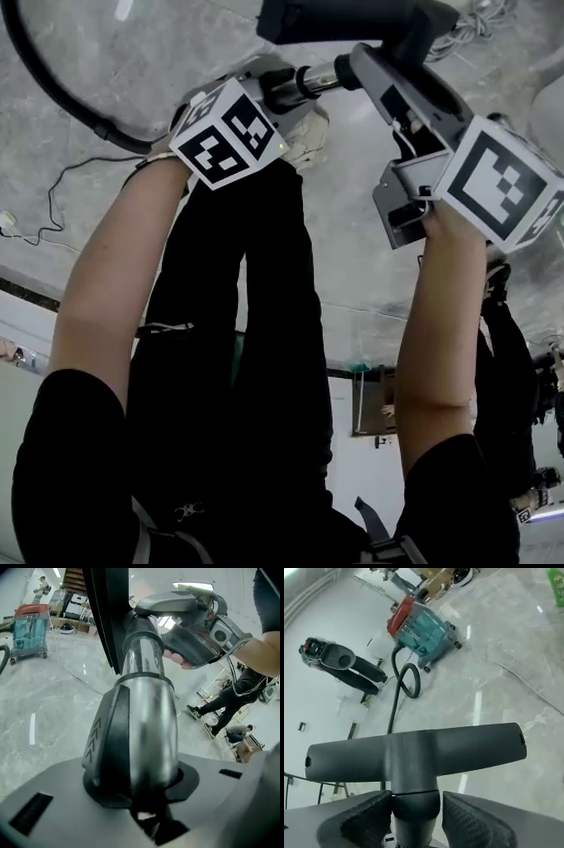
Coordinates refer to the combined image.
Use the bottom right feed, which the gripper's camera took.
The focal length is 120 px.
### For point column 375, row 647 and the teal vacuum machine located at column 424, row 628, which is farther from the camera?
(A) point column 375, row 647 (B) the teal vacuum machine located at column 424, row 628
A

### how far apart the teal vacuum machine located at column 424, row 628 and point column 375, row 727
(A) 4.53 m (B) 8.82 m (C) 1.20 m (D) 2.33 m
C

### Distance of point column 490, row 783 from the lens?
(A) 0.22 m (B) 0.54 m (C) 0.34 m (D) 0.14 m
C

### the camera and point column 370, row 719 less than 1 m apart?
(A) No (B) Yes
A

